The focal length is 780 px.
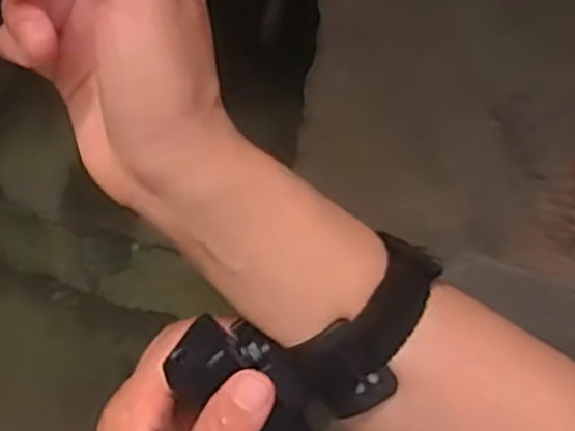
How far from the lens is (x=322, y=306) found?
0.948 feet

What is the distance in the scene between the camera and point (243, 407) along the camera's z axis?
0.30m

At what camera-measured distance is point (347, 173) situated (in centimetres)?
97.6

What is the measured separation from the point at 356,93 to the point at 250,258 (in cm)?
60.2

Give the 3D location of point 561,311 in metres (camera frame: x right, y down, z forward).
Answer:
(0.382, 0.134, 1.177)

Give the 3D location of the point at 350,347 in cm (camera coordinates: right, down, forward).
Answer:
(2.2, 4.9, 29.7)

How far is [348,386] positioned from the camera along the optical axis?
0.30 metres

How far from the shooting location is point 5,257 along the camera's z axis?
1412 millimetres

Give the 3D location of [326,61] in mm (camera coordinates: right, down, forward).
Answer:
(38, -161, 817)

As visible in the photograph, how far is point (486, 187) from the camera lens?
3.208ft

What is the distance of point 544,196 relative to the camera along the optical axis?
969 millimetres

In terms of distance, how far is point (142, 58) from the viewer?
0.26 meters

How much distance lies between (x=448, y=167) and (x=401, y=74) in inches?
6.74

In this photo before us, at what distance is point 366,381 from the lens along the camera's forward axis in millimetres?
300

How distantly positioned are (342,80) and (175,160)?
59.6 centimetres
